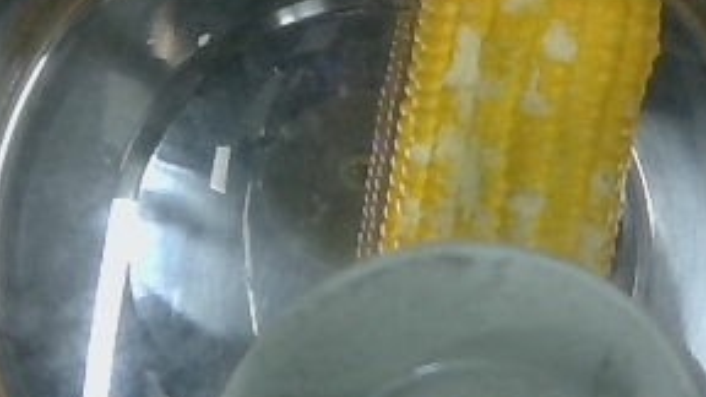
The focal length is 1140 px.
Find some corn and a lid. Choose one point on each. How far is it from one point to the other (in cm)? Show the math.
Corn: at (538, 20), depth ≈ 22.0 cm
Lid: at (42, 136), depth ≈ 25.0 cm
Gap across the image ≈ 10.7 cm
Depth gap = 25.0 - 22.0 = 3.0 cm
Straight-line distance = √(gap across the image² + depth gap²) = √(10.7² + 3.0²) = 11.1 cm
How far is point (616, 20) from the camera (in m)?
0.22
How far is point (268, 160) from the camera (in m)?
0.29
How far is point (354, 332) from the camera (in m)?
0.15
